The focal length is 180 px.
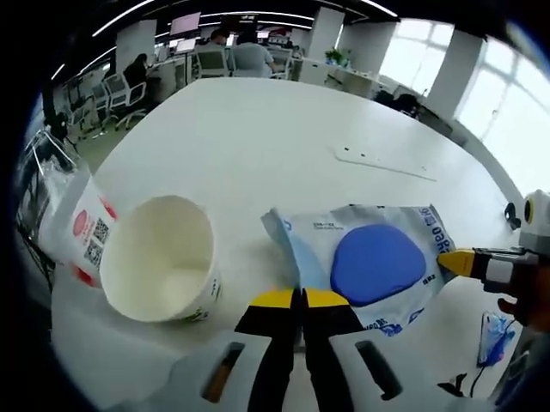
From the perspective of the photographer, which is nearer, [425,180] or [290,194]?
[290,194]

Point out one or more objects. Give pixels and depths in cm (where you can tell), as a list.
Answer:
- thin flat strip (382, 160): 32.2 cm
- printed code (94, 252)
- white tabletop (249, 137): 28.2 cm

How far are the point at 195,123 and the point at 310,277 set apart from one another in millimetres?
350

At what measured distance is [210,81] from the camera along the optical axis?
0.533m

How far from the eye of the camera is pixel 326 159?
0.280 meters

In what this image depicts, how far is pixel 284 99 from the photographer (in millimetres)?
439

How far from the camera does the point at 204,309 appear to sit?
3.48 inches

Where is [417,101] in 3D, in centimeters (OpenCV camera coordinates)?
(163.2, -144.7, 164.3)

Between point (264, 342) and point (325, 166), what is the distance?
0.249m

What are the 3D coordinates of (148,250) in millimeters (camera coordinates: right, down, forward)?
(-95, 25, 89)

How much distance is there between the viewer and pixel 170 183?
194 mm

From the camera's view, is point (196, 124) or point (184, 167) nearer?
point (184, 167)

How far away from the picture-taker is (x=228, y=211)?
0.611 ft

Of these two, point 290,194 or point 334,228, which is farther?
point 290,194

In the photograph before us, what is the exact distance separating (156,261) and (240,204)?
0.111 metres

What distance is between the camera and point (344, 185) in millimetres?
247

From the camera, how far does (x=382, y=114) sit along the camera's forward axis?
0.588 meters

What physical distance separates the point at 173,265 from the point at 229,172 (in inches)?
5.50
